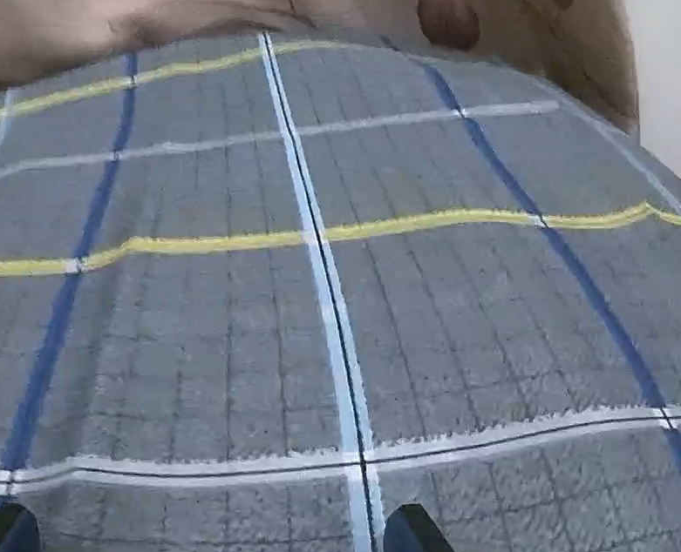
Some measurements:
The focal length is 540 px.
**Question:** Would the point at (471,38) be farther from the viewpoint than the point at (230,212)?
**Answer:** yes

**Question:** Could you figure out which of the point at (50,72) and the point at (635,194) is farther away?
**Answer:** the point at (50,72)

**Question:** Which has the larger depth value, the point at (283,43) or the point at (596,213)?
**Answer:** the point at (283,43)

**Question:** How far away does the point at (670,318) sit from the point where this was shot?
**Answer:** 18.7 cm

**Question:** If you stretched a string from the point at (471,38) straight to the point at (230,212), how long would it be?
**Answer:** 35.3 cm

